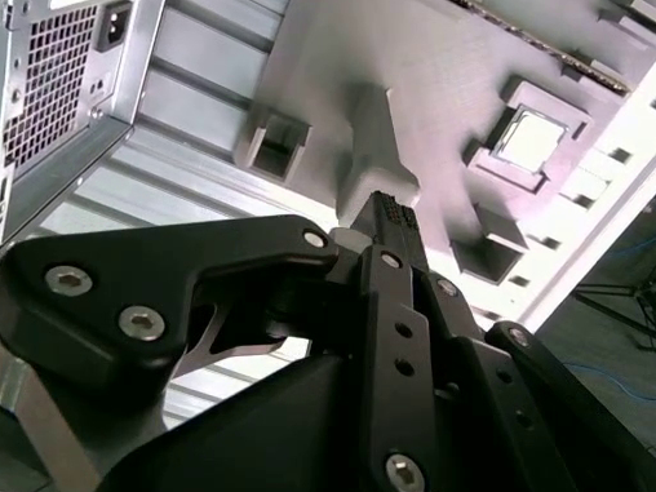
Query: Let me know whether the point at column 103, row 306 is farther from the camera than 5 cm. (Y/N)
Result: Y
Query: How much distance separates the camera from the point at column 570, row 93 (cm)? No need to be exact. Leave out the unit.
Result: 32
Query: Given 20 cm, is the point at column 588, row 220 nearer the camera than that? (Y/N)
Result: N
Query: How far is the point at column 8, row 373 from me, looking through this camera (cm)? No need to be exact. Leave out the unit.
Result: 8
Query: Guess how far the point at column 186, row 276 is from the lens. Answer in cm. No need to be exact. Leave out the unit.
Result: 9
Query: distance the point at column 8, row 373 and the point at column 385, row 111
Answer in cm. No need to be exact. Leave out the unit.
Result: 24
